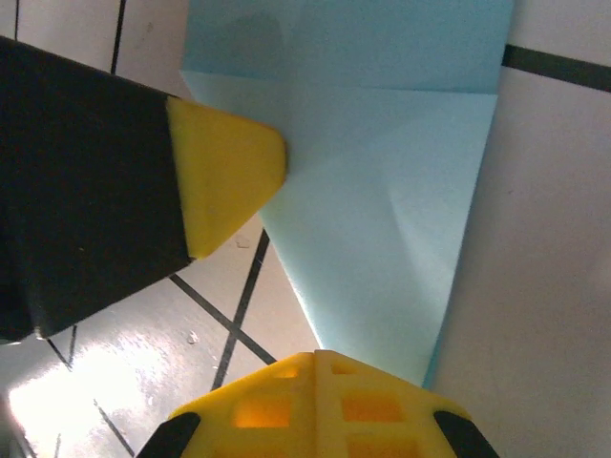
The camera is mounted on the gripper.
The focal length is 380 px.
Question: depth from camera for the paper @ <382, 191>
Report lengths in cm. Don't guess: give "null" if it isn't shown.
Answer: 9.4

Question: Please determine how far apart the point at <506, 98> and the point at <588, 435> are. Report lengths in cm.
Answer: 6.9

